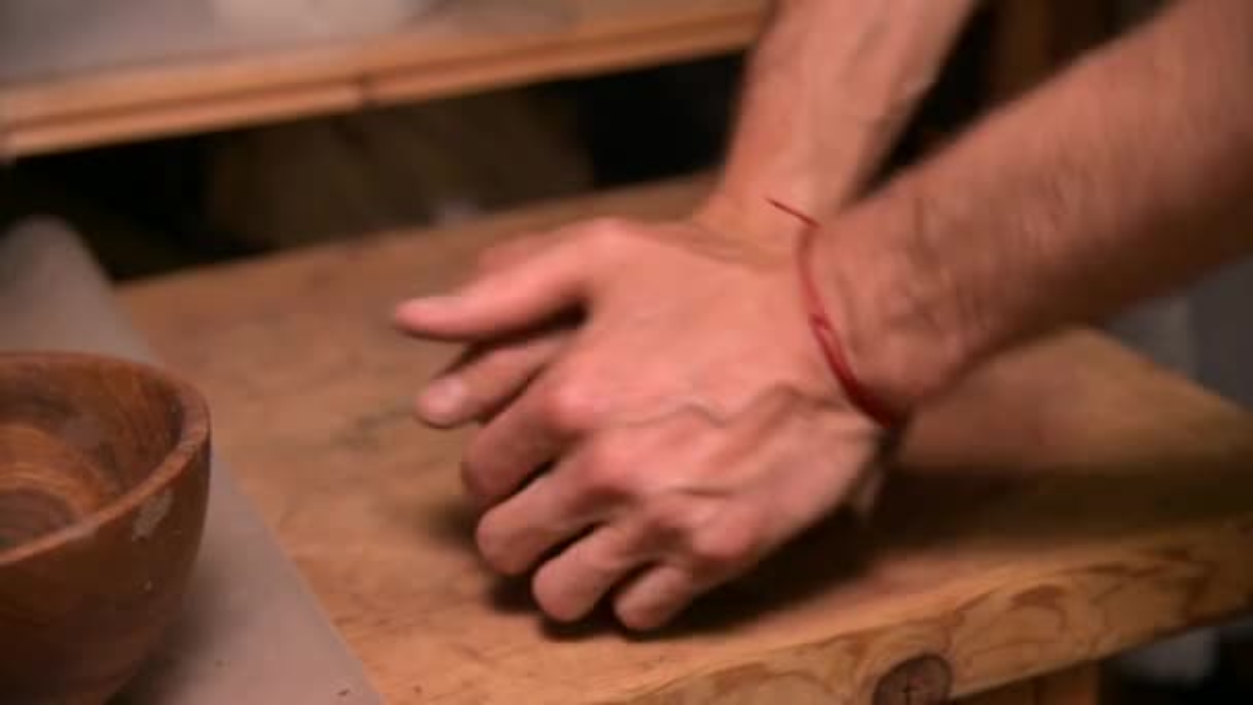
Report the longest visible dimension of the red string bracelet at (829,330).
~6.9 cm.
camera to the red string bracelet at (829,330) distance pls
~67.8 cm.
